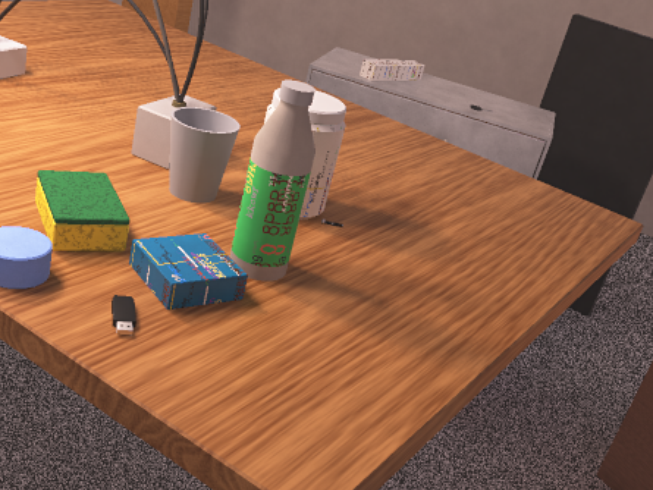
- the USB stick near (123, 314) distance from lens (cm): 68.8
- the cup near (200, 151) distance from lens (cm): 89.4
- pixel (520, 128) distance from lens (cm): 203.1
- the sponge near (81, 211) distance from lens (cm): 77.1
